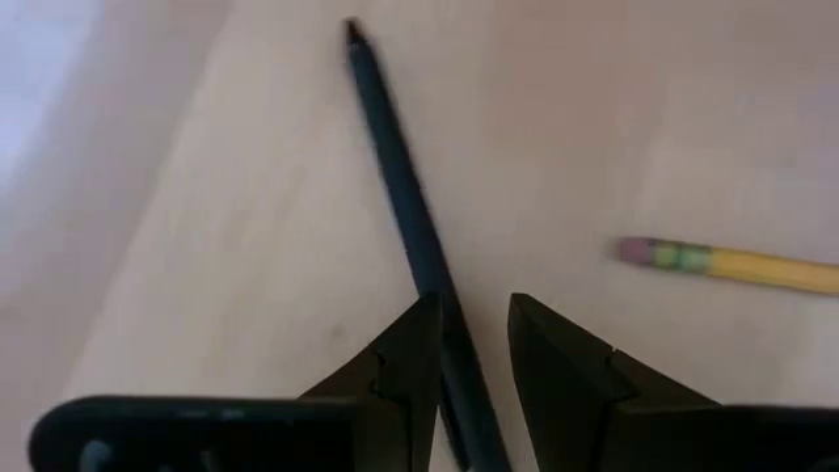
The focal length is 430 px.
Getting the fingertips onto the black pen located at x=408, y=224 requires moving 0.5 in left, 1.0 in up and 0.0 in forward.
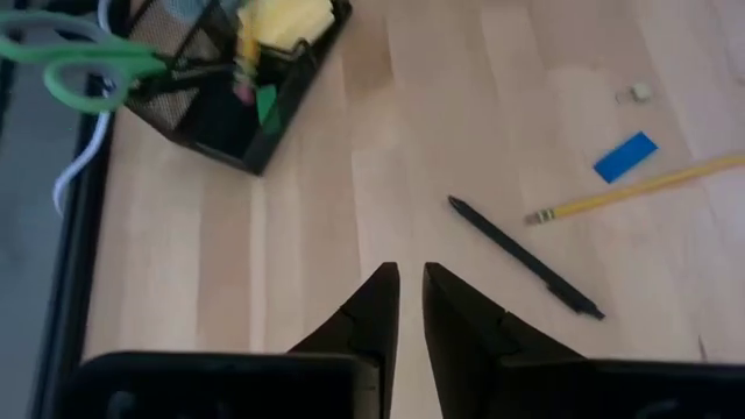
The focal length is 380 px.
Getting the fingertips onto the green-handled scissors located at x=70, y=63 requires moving 8.0 in left, 2.5 in up and 6.1 in forward.
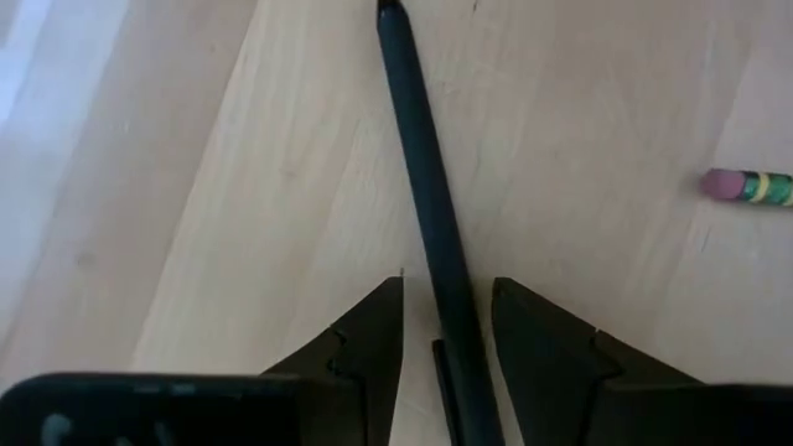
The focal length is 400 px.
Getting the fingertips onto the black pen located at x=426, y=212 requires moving 0.1 in left, 0.8 in up and 0.3 in forward.
